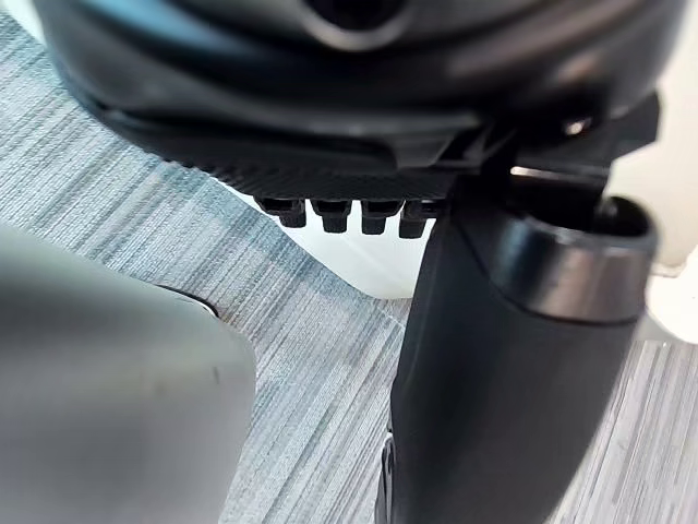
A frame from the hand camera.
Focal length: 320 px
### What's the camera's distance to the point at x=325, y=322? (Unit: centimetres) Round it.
61 cm

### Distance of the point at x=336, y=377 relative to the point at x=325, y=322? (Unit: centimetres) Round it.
11 cm

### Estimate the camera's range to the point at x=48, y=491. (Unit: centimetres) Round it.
12 cm

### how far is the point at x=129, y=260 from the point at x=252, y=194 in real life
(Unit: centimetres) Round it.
54 cm

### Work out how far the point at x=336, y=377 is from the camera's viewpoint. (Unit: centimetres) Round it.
61 cm

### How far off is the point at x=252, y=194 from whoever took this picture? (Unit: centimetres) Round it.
8 cm

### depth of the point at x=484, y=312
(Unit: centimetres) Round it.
5 cm

